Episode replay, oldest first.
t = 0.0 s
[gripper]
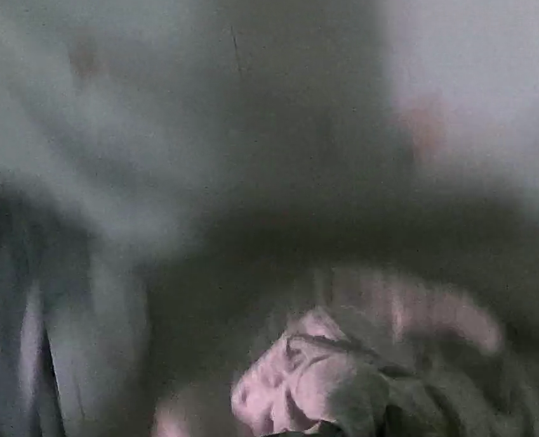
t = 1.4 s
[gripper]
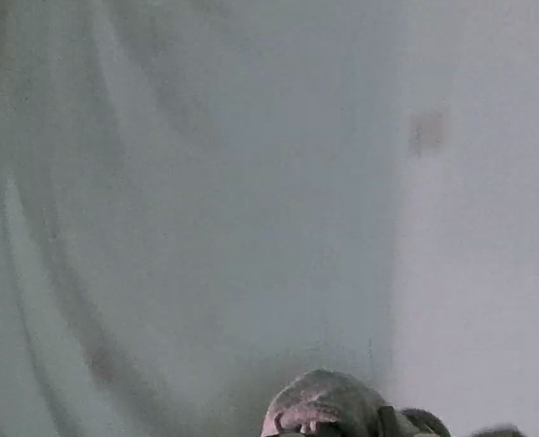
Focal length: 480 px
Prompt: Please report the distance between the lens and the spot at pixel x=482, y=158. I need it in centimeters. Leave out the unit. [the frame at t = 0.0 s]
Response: 57.7

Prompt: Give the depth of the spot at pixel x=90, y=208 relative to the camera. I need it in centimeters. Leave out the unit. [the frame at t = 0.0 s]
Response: 72.4

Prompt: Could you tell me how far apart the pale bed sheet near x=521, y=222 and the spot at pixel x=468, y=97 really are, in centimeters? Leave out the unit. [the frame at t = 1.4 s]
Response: 20.2

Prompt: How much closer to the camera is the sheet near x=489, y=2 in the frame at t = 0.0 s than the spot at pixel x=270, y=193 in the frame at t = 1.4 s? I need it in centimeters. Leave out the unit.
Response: 17.5

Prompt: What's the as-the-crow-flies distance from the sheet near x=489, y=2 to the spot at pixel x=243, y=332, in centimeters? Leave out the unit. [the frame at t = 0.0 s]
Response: 47.7

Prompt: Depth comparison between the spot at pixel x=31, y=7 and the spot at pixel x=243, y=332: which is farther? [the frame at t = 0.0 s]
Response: spot at pixel x=31, y=7

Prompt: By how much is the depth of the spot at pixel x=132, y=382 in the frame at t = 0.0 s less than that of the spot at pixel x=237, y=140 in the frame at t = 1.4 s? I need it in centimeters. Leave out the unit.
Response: 24.5

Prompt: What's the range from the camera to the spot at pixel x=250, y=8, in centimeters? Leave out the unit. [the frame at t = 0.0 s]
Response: 55.0

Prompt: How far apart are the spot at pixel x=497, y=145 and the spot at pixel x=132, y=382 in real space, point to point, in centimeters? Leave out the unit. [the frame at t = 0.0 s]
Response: 51.7

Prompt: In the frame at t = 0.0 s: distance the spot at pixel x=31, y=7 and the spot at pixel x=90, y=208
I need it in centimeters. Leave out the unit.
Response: 33.2

